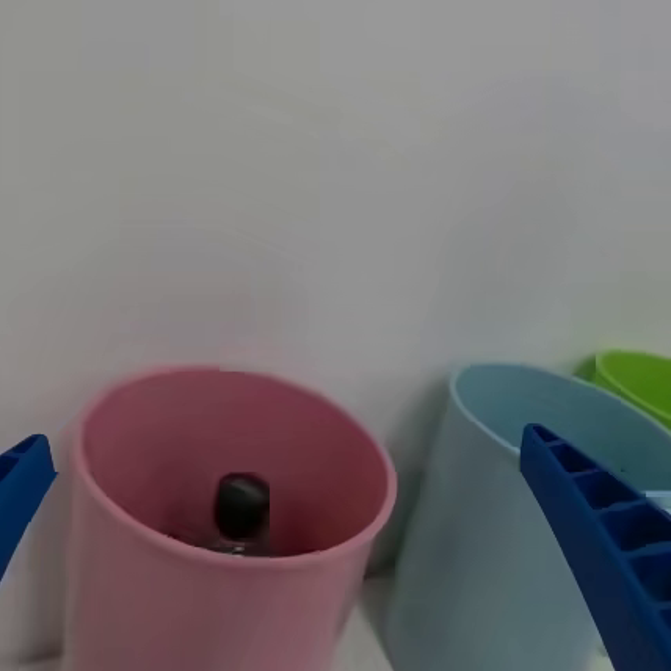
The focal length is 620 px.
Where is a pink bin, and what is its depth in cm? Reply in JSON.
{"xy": [157, 652], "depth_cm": 26.7}
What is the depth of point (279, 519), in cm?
40.0
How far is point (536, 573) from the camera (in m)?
0.39
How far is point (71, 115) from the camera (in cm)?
30.7
